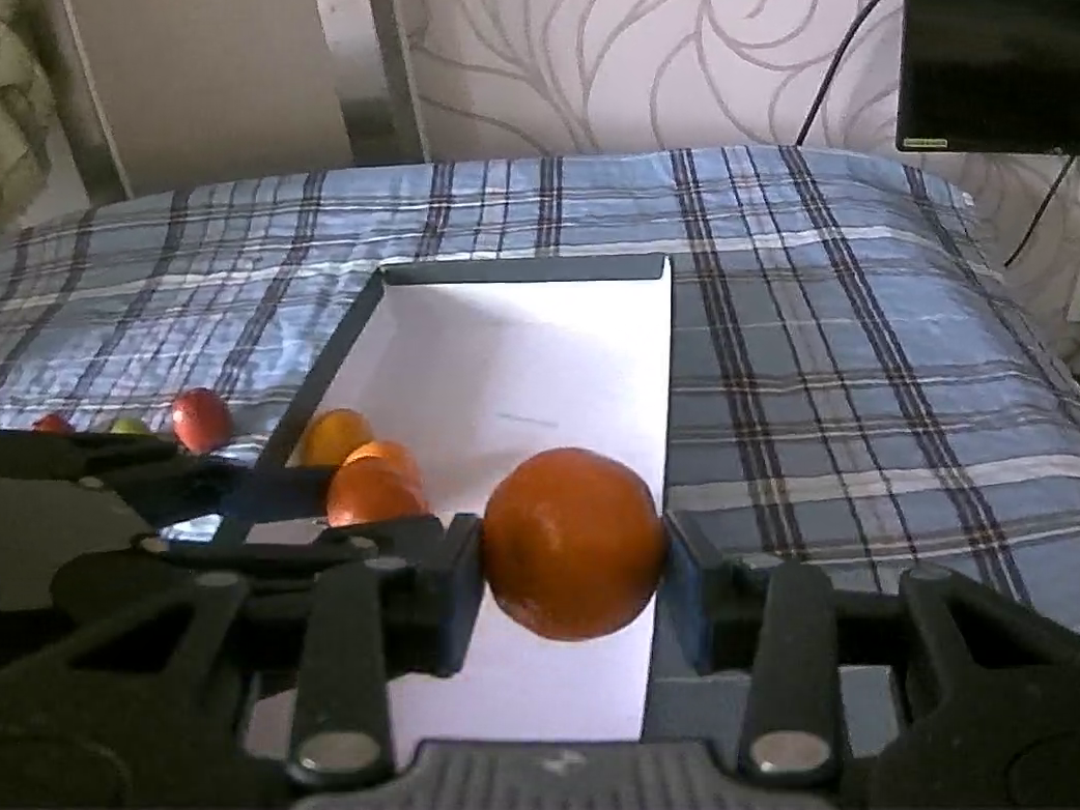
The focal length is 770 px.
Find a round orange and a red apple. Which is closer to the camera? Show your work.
Round orange: at (574, 530), depth ≈ 12.4 cm
Red apple: at (200, 418), depth ≈ 37.5 cm
Compare the depths: 12.4 < 37.5
Answer: round orange
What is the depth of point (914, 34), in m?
0.562
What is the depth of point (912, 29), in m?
0.560
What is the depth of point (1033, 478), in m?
0.302
